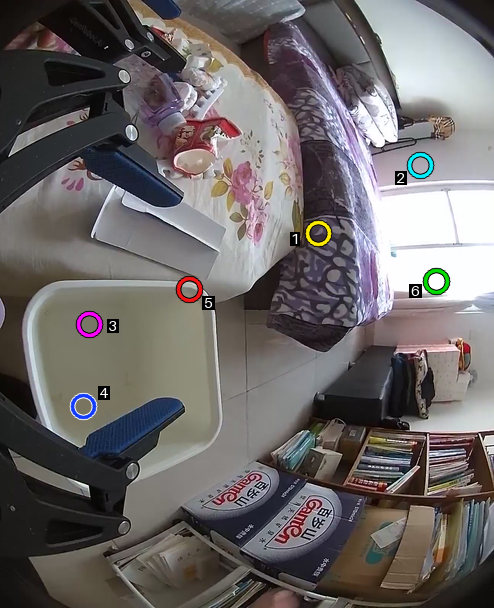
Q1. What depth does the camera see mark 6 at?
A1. 187.9 centimetres

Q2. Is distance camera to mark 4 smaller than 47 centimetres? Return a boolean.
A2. True

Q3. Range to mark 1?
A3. 55.4 centimetres

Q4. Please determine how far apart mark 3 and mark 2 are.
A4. 316.0 centimetres

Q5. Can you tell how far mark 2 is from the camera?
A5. 176.8 centimetres

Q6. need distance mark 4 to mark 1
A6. 63.6 centimetres

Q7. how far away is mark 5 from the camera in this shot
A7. 27.1 centimetres

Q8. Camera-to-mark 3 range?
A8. 33.8 centimetres

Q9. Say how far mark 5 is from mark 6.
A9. 265.3 centimetres

